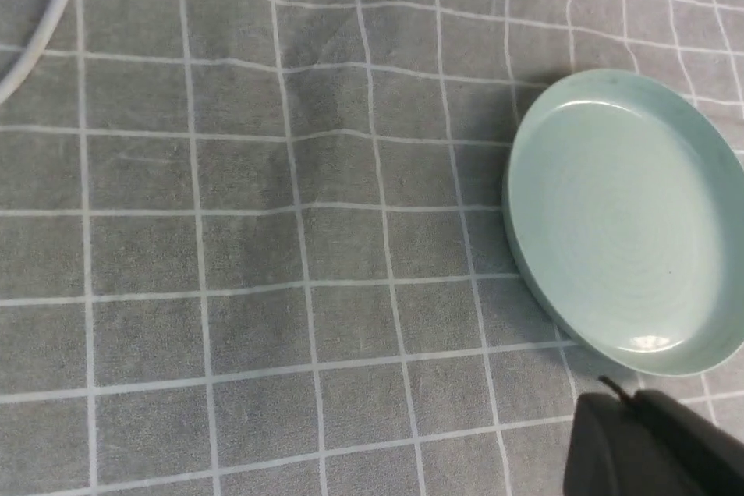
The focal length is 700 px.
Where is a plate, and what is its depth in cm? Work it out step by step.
Location: (635, 230)
Edge pixels: (561, 80), (706, 369)
Apparent span = sqrt((706 - 561)^2 + (369 - 80)^2) = 323 px
True span ≈ 17.7 cm
Distance = focal length * true span / apparent span = 700 * 17.7 / 323 = 38.4 cm
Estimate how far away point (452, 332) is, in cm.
35.1
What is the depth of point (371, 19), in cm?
37.4
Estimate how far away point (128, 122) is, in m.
0.317
